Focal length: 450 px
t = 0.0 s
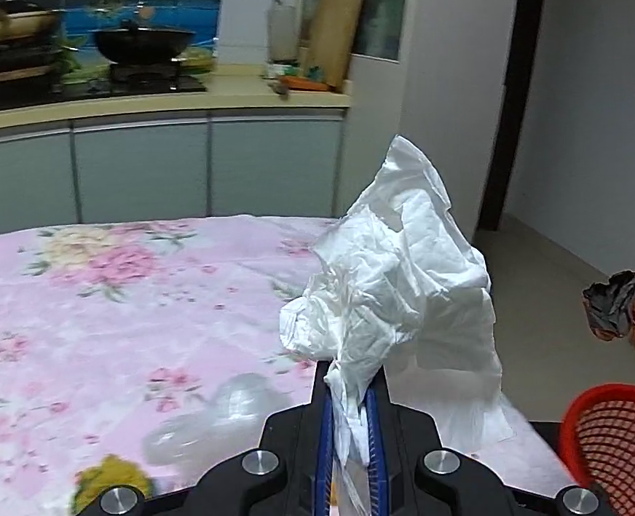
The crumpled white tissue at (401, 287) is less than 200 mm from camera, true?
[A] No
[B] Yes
B
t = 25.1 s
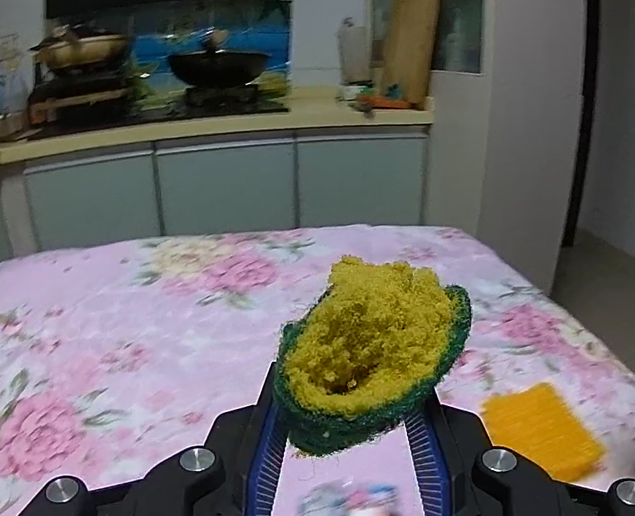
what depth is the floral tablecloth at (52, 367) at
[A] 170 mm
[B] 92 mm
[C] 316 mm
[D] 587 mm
C
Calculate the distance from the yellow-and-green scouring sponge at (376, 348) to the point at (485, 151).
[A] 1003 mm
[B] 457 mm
A
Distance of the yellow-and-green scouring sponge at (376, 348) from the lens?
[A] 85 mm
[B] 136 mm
A
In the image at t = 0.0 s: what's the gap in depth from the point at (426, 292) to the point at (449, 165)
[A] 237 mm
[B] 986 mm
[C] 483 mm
B
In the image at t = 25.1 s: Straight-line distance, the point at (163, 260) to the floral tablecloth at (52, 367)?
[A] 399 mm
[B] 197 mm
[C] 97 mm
B
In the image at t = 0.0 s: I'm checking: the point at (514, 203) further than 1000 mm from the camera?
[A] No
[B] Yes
B
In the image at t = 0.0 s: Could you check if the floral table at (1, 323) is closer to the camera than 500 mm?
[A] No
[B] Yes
B
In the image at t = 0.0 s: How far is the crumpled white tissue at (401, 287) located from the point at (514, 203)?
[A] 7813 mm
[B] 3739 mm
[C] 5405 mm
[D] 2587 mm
D
